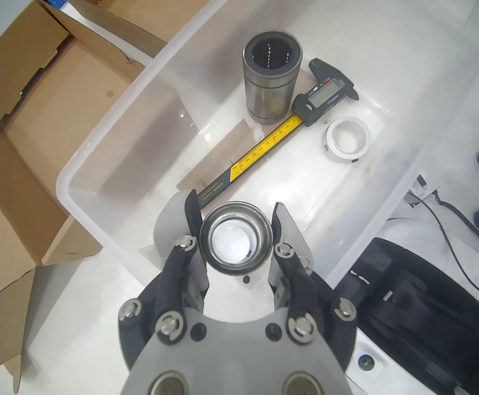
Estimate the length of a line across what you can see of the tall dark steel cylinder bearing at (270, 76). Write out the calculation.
Real size ≈ 4.9 cm
Edges: (243, 70), (295, 83)
Size in pixels = √((295 - 243)² + (83 - 70)²) = 54 px
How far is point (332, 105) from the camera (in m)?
0.197
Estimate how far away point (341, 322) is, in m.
0.066
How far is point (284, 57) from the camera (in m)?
0.155
